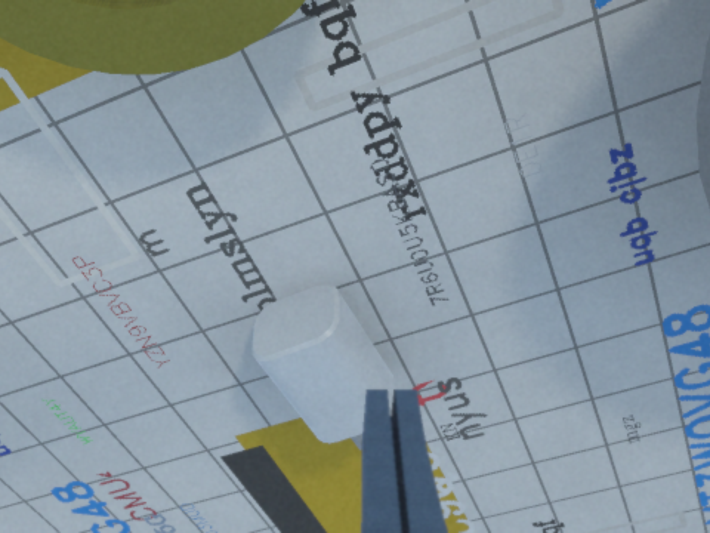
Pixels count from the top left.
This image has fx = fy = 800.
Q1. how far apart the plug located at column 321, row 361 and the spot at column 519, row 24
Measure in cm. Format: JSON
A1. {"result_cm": 11.1}

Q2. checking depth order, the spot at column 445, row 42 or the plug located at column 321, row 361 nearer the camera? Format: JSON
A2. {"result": "spot at column 445, row 42"}

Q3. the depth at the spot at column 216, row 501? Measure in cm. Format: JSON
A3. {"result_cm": 33.2}

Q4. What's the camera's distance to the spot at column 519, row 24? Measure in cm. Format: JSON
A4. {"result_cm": 20.6}

